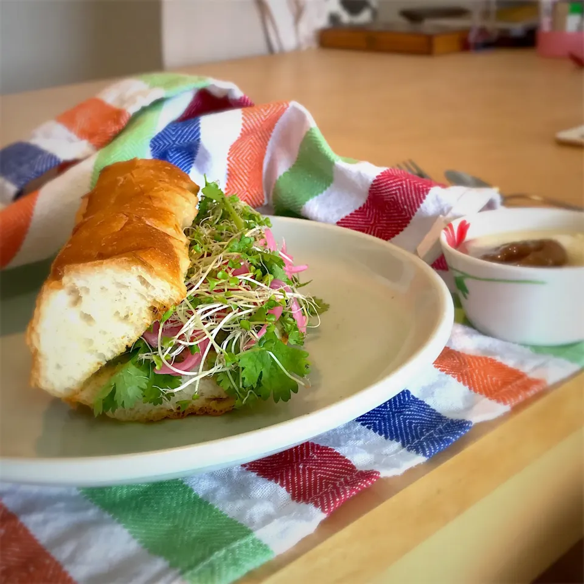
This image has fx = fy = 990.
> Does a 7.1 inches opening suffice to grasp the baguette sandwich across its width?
Yes.
